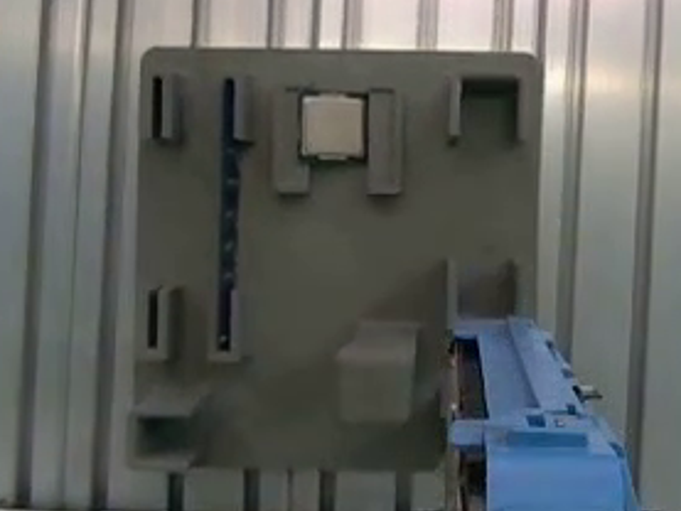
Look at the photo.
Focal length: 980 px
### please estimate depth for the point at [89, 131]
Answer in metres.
approx. 0.531 meters

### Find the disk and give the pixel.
I don't see any disk in this image.

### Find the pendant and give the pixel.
I can't tell, because I don't see any pendant.

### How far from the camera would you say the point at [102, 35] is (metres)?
approx. 0.528 meters

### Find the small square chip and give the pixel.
[333, 126]

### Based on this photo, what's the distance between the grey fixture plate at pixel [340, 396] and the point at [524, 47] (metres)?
approx. 0.228 meters

